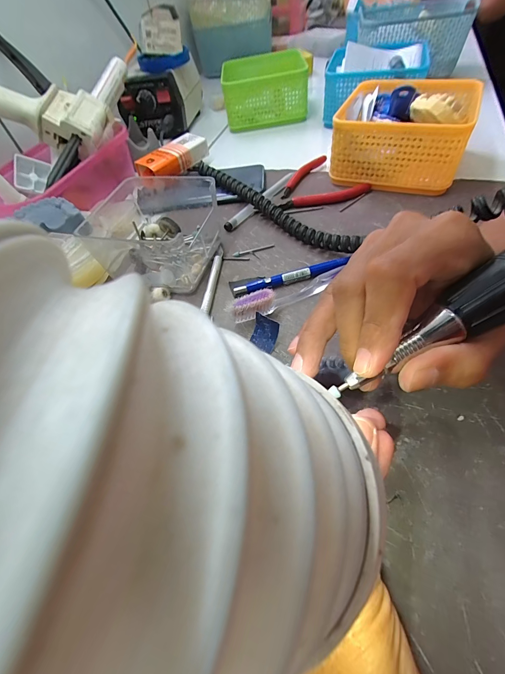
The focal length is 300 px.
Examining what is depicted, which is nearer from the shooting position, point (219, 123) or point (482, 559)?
point (482, 559)

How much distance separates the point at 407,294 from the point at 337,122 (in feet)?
0.897

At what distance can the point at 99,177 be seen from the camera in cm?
37.0

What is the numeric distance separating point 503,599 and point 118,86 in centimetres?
58.4

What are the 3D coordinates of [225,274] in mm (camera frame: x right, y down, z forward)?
(-25, -59, 285)

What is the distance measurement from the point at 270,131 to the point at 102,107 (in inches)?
9.53

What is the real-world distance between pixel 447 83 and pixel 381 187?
144 millimetres

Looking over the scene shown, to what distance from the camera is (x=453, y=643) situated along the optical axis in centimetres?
12.8

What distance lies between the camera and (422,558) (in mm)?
145

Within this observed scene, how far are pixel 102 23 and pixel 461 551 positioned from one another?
75.7 centimetres

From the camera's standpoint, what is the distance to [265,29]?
2.029 ft

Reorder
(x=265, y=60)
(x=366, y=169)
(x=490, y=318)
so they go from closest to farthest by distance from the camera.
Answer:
(x=490, y=318) → (x=366, y=169) → (x=265, y=60)

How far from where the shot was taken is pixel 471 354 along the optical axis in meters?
0.127

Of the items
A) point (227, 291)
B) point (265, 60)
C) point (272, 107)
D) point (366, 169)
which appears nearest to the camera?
point (227, 291)

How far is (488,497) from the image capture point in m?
0.156

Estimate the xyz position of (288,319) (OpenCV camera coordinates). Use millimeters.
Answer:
(29, -14, 243)

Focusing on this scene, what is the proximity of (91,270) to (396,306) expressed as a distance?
26.8cm

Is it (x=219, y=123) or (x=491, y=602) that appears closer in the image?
(x=491, y=602)

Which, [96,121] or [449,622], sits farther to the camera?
[96,121]

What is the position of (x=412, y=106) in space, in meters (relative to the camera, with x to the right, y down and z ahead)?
(0.170, -0.244, 0.319)

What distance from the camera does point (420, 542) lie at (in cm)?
14.9

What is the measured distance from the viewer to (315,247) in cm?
28.9

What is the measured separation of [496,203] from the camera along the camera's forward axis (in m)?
0.169
